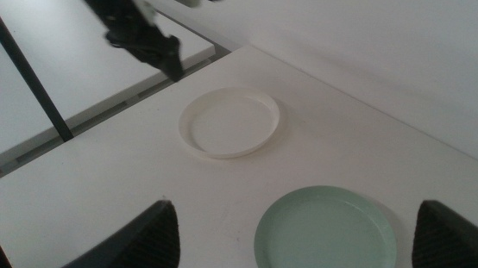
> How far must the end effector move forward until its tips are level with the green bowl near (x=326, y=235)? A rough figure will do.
35 cm
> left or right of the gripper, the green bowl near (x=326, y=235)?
Right
